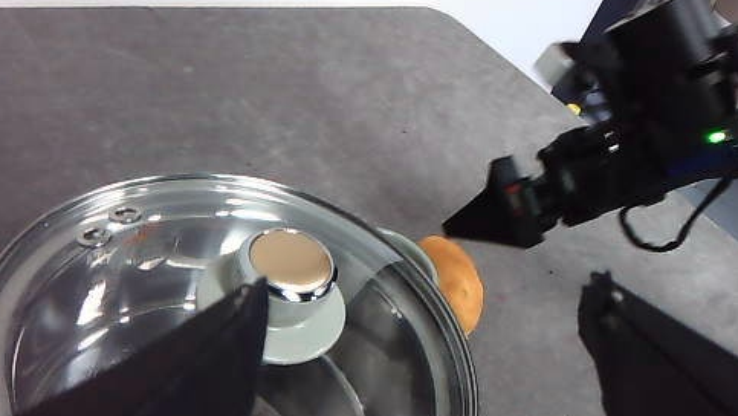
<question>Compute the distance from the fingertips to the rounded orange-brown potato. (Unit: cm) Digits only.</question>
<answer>40.3</answer>
